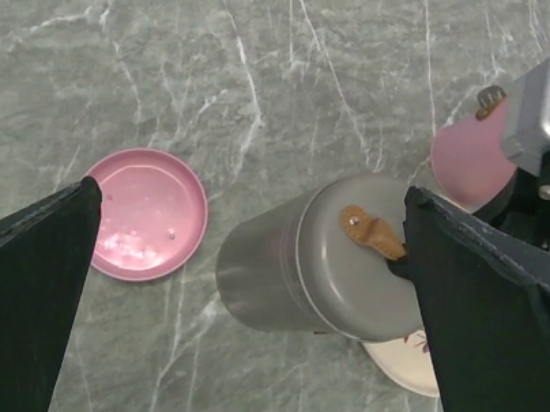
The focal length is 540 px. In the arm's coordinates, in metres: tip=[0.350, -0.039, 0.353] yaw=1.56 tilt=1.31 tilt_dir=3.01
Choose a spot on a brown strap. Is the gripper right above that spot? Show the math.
Brown strap: at (369, 231)
Spot straight below the gripper: (93, 299)
Offset right in the picture: about 0.134 m
Offset up in the picture: about 0.031 m
Picture right, in the arm's axes = (cos(yaw), sin(yaw)) = (cos(1.56), sin(1.56)) = (0.011, 1.000)
Picture up, in the arm's axes = (-sin(yaw), cos(yaw)) = (-1.000, 0.011)
Move = offset right * picture right + offset up * picture up = 0.134 * (0.011, 1.000) + 0.031 * (-1.000, 0.011) = (-0.030, 0.134) m
Goal = tip + move = (0.350, -0.039) + (-0.030, 0.134) = (0.320, 0.095) m
Length of the move = sqrt((-0.030)^2 + 0.134^2) = 0.137 m
Lined up (within 0.02 m)? 0.137 >= 0.02, so no
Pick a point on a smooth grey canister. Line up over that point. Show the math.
Smooth grey canister: at (293, 272)
Spot straight below the gripper: (93, 299)
Offset right in the picture: about 0.107 m
Offset up in the picture: about 0.011 m
Picture right, in the arm's axes = (cos(yaw), sin(yaw)) = (cos(1.56), sin(1.56)) = (0.011, 1.000)
Picture up, in the arm's axes = (-sin(yaw), cos(yaw)) = (-1.000, 0.011)
Move = offset right * picture right + offset up * picture up = 0.107 * (0.011, 1.000) + 0.011 * (-1.000, 0.011) = (-0.010, 0.107) m
Goal = tip + move = (0.350, -0.039) + (-0.010, 0.107) = (0.340, 0.068) m
Length of the move = sqrt((-0.010)^2 + 0.107^2) = 0.107 m
Lined up before moving (within 0.02 m)? 0.107 >= 0.02, so no
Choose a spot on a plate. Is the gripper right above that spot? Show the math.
Plate: at (154, 200)
Spot straight below the gripper: (93, 299)
Offset right in the picture: about 0.039 m
Offset up in the picture: about 0.086 m
Picture right, in the arm's axes = (cos(yaw), sin(yaw)) = (cos(1.56), sin(1.56)) = (0.011, 1.000)
Picture up, in the arm's axes = (-sin(yaw), cos(yaw)) = (-1.000, 0.011)
Move = offset right * picture right + offset up * picture up = 0.039 * (0.011, 1.000) + 0.086 * (-1.000, 0.011) = (-0.086, 0.040) m
Goal = tip + move = (0.350, -0.039) + (-0.086, 0.040) = (0.264, 0.001) m
Length of the move = sqrt((-0.086)^2 + 0.040^2) = 0.095 m
Lined up (within 0.02 m)? 0.095 >= 0.02, so no
